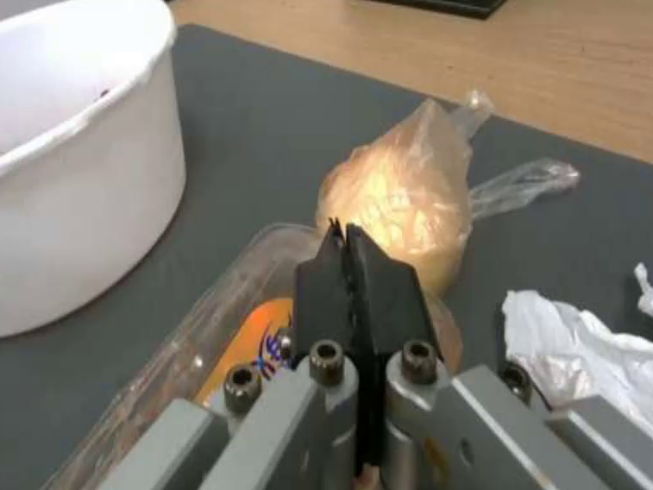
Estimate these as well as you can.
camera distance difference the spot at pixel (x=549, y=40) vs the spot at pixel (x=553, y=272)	180 millimetres
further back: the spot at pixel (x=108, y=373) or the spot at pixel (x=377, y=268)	The spot at pixel (x=108, y=373)
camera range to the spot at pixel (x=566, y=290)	224 millimetres
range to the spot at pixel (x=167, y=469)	64 millimetres
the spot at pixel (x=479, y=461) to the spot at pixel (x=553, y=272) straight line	187 millimetres
